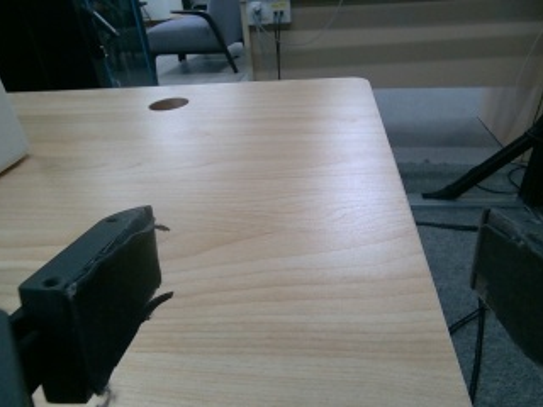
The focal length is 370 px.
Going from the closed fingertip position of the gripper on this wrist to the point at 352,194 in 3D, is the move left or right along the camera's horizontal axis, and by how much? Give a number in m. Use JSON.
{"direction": "right", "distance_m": 0.043}

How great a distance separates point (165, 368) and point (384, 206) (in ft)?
0.526

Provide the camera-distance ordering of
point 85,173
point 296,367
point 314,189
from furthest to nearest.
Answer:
point 85,173 > point 314,189 > point 296,367

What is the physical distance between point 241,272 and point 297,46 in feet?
4.640

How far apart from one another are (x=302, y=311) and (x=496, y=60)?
5.123ft

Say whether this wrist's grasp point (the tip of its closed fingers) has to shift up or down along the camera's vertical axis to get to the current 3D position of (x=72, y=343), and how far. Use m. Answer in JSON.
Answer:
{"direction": "down", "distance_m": 0.017}

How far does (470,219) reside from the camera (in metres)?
1.211

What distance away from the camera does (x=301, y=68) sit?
1.490 meters

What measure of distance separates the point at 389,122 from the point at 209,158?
183.2 cm

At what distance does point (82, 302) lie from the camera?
6.4 cm

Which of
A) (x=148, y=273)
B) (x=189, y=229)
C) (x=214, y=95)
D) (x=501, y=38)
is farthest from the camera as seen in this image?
(x=501, y=38)

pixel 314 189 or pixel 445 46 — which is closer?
pixel 314 189

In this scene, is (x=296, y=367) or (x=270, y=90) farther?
(x=270, y=90)

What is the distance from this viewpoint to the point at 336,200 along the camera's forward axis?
0.249 metres

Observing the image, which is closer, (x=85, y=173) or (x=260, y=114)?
(x=85, y=173)

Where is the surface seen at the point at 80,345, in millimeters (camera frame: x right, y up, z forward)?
(-33, -24, 64)

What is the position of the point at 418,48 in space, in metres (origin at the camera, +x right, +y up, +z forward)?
(0.558, 0.590, 1.375)

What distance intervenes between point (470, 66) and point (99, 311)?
1.629 metres

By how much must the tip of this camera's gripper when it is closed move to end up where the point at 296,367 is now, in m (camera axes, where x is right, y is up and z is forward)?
(-0.003, -0.060, 0.038)

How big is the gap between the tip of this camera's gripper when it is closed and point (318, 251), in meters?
0.099

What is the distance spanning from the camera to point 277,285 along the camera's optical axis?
0.621 feet

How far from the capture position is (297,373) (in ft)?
0.485

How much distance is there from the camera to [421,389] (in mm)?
137

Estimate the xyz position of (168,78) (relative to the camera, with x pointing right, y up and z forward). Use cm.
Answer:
(-88.9, 108.4, 322.7)

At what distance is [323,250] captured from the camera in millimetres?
209

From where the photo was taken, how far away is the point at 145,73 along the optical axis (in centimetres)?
195.8

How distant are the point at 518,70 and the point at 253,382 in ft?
5.394
